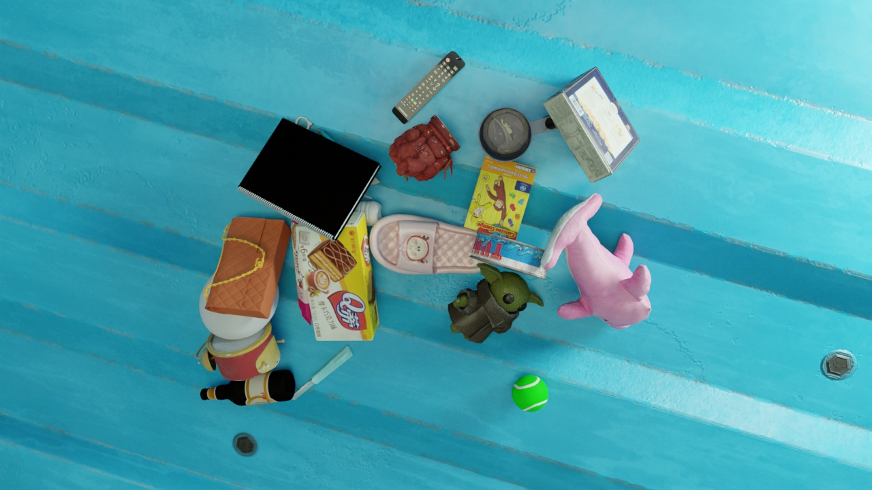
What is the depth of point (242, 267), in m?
1.07
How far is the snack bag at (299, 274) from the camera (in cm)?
113.3
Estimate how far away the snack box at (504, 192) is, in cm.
105.1
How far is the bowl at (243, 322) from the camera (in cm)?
112.7
